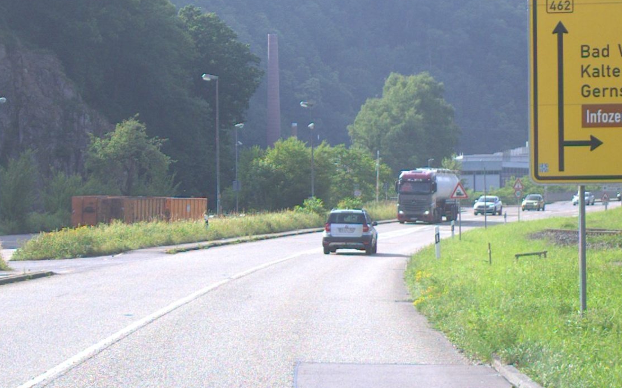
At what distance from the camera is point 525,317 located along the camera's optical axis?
23549 mm

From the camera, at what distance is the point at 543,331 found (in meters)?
21.2

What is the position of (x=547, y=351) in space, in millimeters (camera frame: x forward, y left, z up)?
(19162, -2353, -1557)

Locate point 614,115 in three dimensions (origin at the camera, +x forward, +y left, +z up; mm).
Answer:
(21583, -3392, 869)

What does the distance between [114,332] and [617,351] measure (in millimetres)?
8795

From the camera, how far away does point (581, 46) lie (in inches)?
851

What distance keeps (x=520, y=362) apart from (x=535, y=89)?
3.78m

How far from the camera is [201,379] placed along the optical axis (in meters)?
18.1

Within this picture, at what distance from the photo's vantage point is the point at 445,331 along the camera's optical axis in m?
26.3

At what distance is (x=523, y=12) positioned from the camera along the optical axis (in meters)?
21.7

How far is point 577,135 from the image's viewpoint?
71.0 ft

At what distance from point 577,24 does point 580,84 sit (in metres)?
0.67

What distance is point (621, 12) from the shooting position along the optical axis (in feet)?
70.7

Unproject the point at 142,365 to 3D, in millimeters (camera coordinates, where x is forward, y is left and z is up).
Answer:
(19603, 1724, -1745)

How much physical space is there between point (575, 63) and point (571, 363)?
16.0 feet

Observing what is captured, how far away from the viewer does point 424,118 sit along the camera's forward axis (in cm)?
2181

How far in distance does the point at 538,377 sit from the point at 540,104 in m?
4.54
